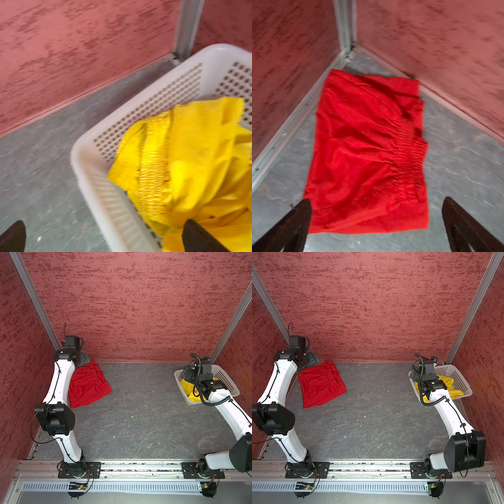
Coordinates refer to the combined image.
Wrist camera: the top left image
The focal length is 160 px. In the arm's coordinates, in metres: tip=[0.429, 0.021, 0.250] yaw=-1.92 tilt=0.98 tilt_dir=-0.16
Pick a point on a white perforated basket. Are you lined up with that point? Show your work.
White perforated basket: at (91, 136)
Spot straight below the gripper: (132, 230)
Offset right in the image: about -0.052 m
Offset up in the image: about 0.134 m
Image right, in the arm's axes = (cos(yaw), sin(yaw)) = (cos(-1.92), sin(-1.92)) = (-0.342, -0.940)
Image up, in the arm's axes = (-sin(yaw), cos(yaw)) = (0.940, -0.342)
Move = offset right * image right + offset up * image up = -0.052 * (-0.342, -0.940) + 0.134 * (0.940, -0.342) = (0.144, 0.003) m
New position = tip + move = (0.429, 0.021) + (0.144, 0.003) = (0.573, 0.024) m
Length of the move = sqrt(0.144^2 + 0.003^2) = 0.144 m
Lined up (within 0.02 m)? 0.144 >= 0.02, so no
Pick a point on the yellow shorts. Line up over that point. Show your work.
Yellow shorts: at (198, 159)
Spot straight below the gripper: (132, 230)
Offset right in the image: about 0.108 m
Offset up in the image: about 0.085 m
Image right, in the arm's axes = (cos(yaw), sin(yaw)) = (cos(-1.92), sin(-1.92)) = (-0.342, -0.940)
Image up, in the arm's axes = (-sin(yaw), cos(yaw)) = (0.940, -0.342)
Move = offset right * image right + offset up * image up = 0.108 * (-0.342, -0.940) + 0.085 * (0.940, -0.342) = (0.043, -0.131) m
New position = tip + move = (0.429, 0.021) + (0.043, -0.131) = (0.472, -0.110) m
Length of the move = sqrt(0.043^2 + (-0.131)^2) = 0.138 m
Lined up to begin with (within 0.02 m)? 0.138 >= 0.02, so no
